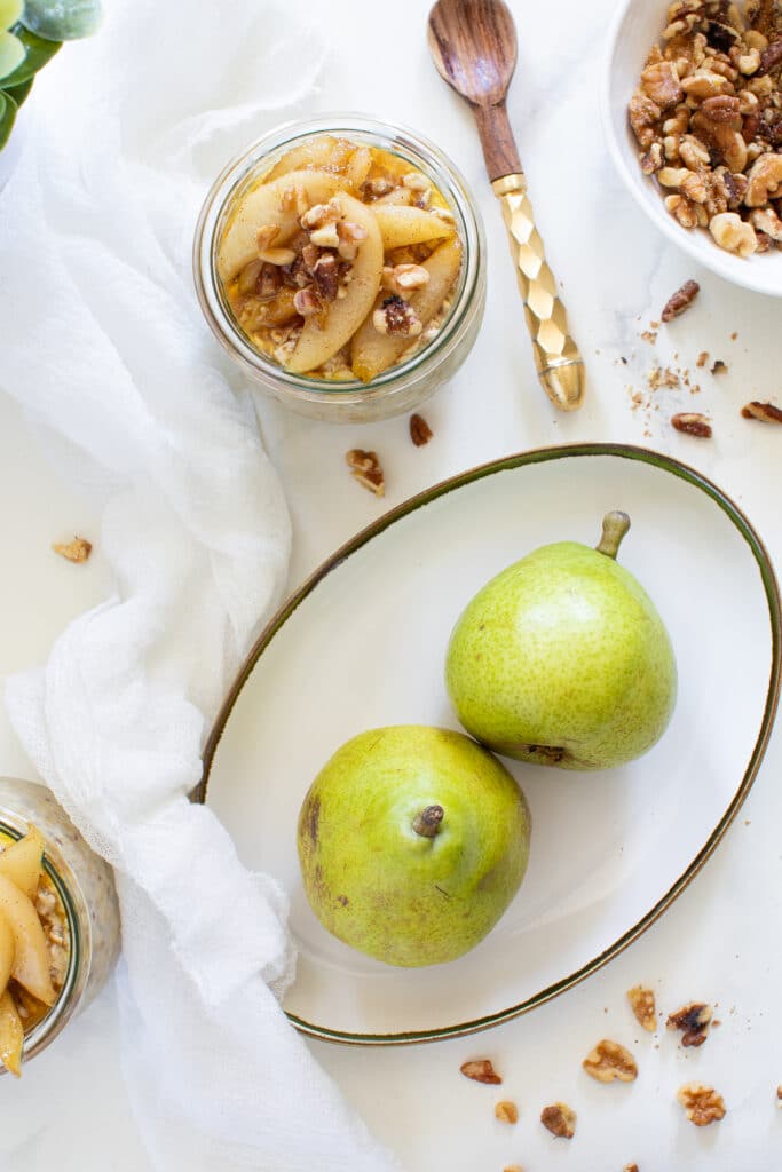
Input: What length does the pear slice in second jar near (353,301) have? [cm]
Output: 4.9 centimetres.
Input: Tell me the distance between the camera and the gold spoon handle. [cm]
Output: 55.9 centimetres.
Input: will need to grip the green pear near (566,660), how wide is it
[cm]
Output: 6.8 centimetres.
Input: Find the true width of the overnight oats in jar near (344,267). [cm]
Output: 8.6 centimetres.
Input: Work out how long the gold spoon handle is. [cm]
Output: 7.9 centimetres.
